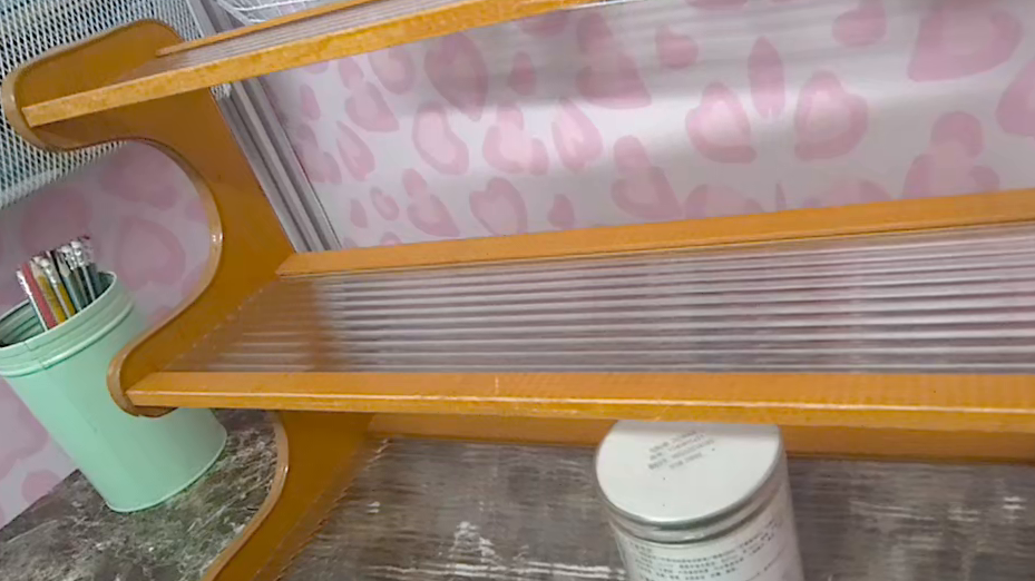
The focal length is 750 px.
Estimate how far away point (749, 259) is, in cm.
37.2
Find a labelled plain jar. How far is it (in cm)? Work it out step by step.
Position in the image: (690, 483)
Edge pixels: (622, 556), (795, 528)
Apparent span = √((795 − 622)² + (556 − 528)²) = 175 px
True span ≈ 7.8 cm
Depth = focal length × true span / apparent span = 750 × 7.8 / 175 = 33.4 cm
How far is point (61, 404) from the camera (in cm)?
57.2
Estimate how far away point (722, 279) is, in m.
0.366
